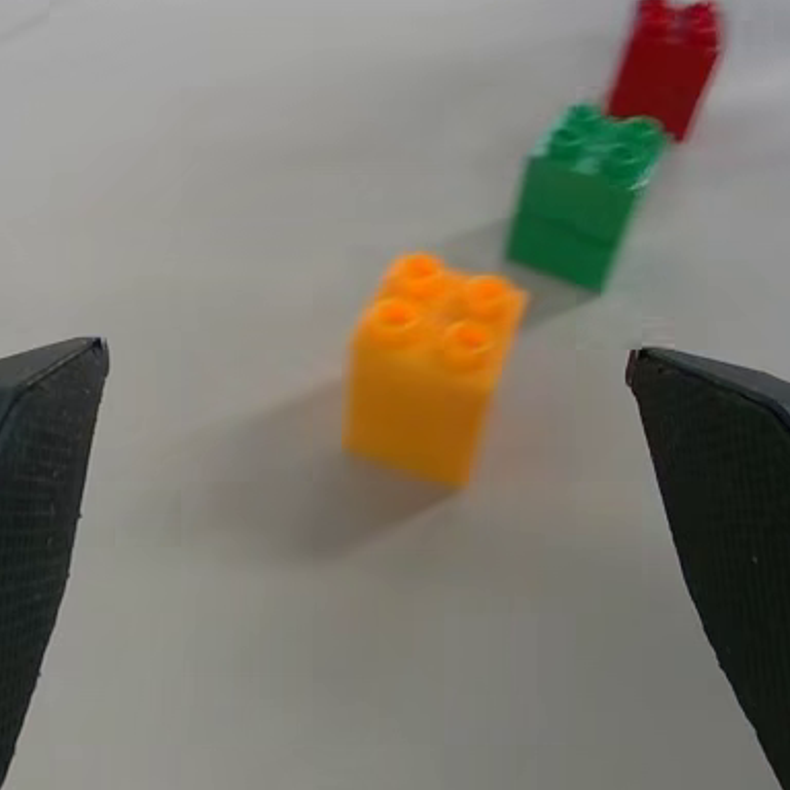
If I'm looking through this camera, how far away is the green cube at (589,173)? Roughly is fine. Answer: Roughly 21 centimeters.
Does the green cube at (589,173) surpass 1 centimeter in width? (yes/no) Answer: Yes.
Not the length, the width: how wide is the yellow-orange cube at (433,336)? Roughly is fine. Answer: Roughly 3 centimeters.
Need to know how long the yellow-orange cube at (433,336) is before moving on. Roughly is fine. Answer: Roughly 5 centimeters.
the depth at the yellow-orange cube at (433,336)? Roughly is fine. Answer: Roughly 17 centimeters.
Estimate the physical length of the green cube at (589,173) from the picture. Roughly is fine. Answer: Roughly 5 centimeters.
